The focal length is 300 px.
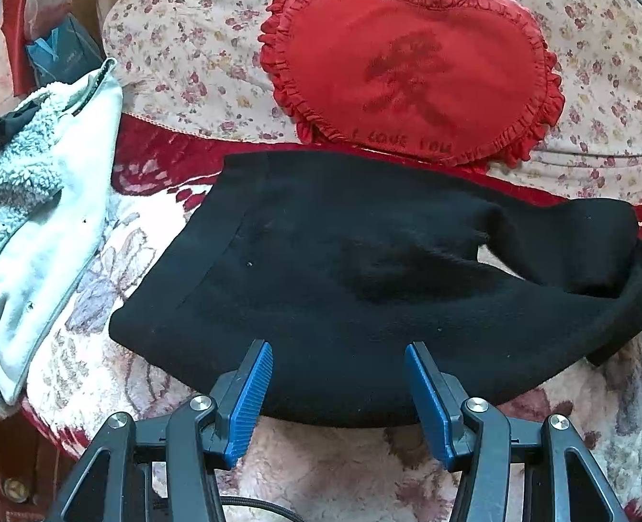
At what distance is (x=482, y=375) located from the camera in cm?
13.0

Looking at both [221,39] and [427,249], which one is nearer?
[427,249]

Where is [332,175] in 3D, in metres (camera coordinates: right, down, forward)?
(0.010, -0.082, 0.277)

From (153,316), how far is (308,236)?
0.13 meters

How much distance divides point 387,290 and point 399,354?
46mm

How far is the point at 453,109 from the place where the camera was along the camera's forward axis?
0.31 meters

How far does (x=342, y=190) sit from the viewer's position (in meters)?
0.26

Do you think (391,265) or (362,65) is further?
(362,65)

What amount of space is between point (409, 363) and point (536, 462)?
0.212 feet

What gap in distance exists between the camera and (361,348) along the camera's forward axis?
160 millimetres

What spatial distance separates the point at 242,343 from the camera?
163 mm

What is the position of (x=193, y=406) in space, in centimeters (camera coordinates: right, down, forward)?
(-3.9, 4.2, 7.4)

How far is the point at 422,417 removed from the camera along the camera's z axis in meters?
0.09

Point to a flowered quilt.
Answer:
[604, 85]

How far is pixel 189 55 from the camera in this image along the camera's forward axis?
0.43 m

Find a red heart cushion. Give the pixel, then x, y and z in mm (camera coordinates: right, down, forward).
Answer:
(413, 70), at (107, -233, 291)

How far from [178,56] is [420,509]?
28.72 inches

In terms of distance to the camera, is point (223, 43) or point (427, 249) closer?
point (427, 249)

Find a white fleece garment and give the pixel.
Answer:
[20, 232]

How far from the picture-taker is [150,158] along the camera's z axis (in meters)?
0.36
